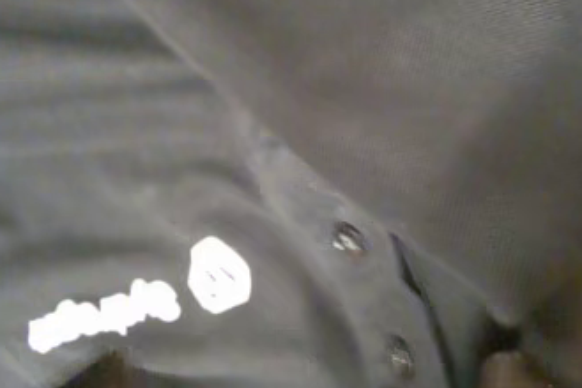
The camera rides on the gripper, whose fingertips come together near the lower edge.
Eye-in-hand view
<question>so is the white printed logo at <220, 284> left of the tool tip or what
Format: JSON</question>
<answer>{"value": true}</answer>
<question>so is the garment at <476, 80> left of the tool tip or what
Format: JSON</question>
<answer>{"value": false}</answer>
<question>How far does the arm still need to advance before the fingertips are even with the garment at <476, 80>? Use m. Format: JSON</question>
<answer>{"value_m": 0.082}</answer>
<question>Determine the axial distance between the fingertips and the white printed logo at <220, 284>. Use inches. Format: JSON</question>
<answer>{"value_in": 3.3}</answer>
